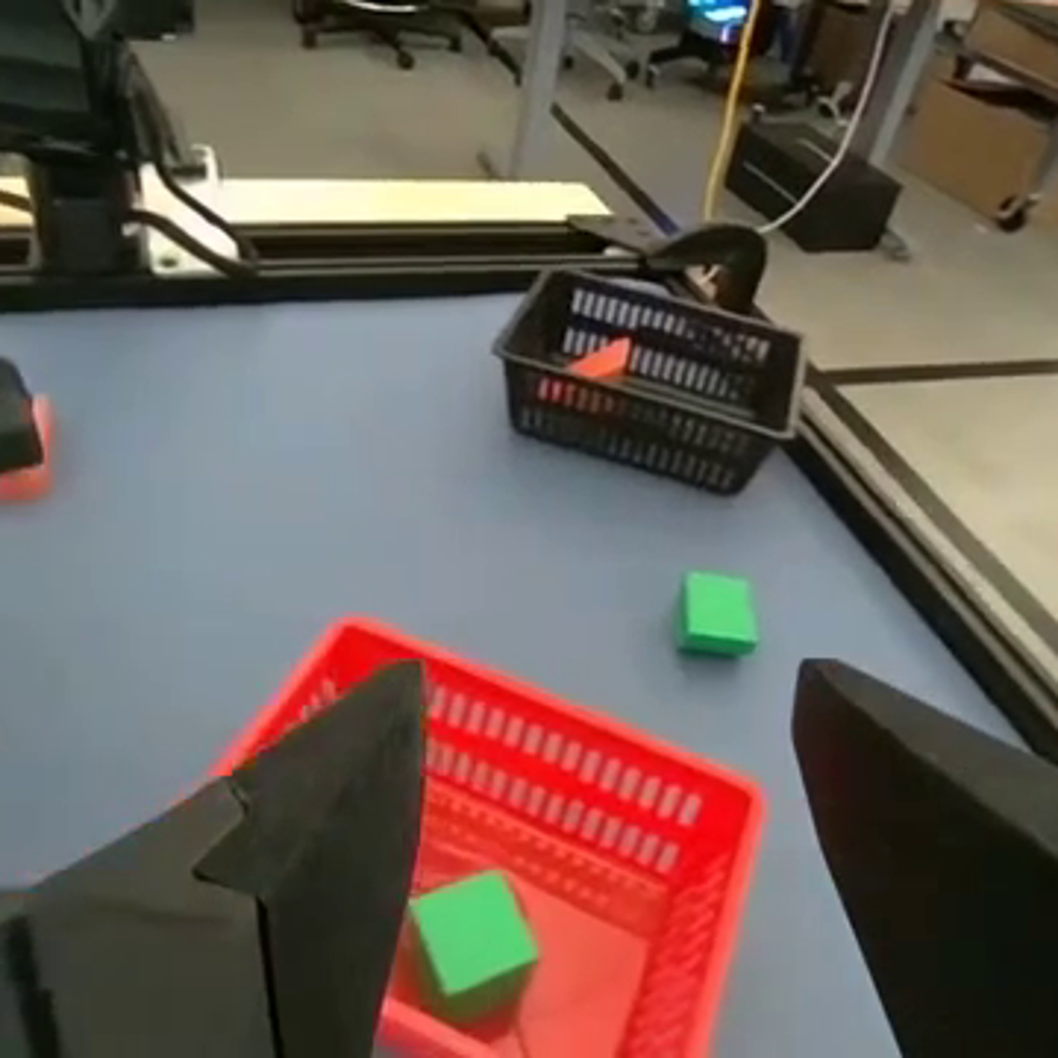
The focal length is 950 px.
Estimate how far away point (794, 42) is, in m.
3.50
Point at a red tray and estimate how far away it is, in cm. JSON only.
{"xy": [568, 803], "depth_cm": 32.5}
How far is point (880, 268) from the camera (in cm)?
277.8
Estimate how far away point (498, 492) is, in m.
0.47
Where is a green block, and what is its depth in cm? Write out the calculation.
Location: (477, 950)
Opposite edges: (420, 966), (531, 929)
Size in the image = sqrt((531 - 420)^2 + (966 - 929)^2) = 117 px
True size: about 3.3 cm
Distance = focal length * true size / size in the image = 950 * 3.3 / 117 = 26.8 cm
